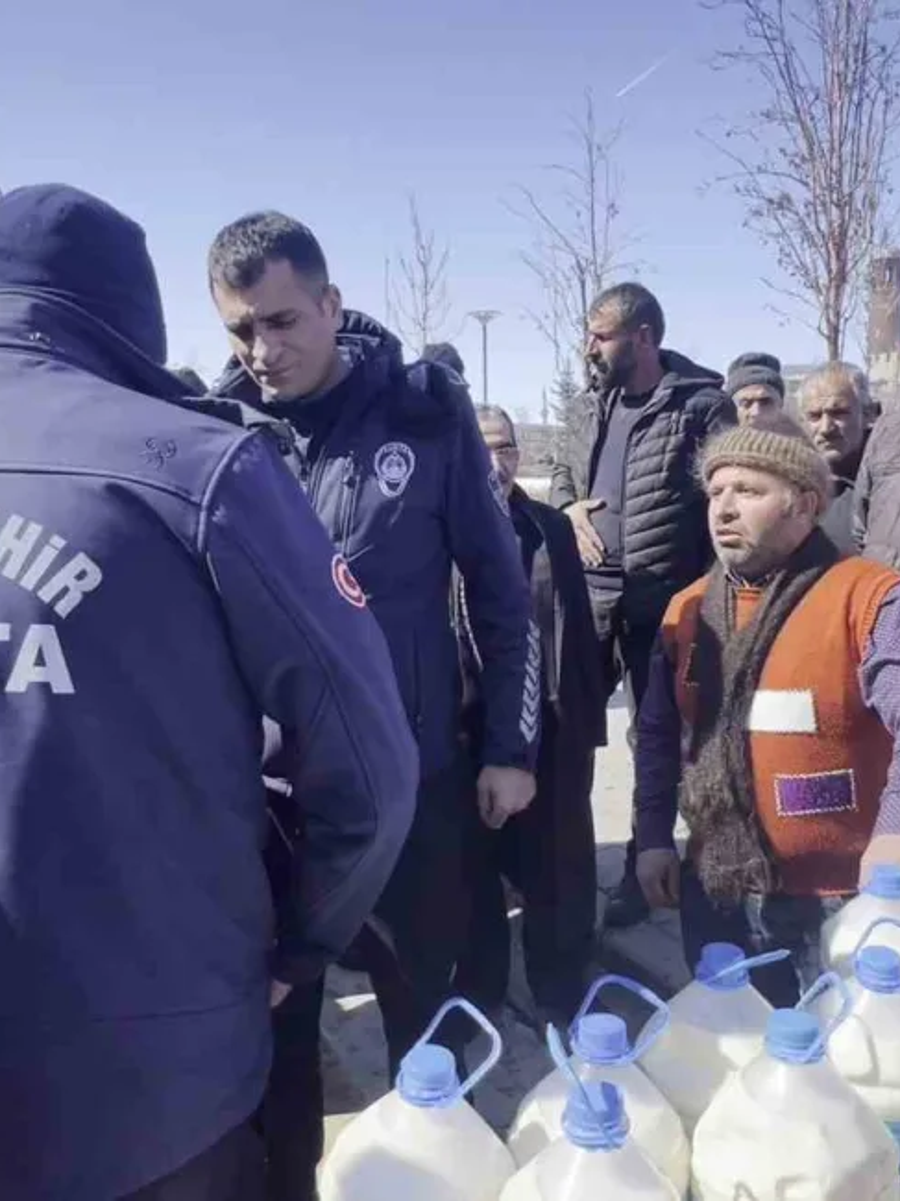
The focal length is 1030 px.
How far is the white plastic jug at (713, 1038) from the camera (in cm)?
141.7
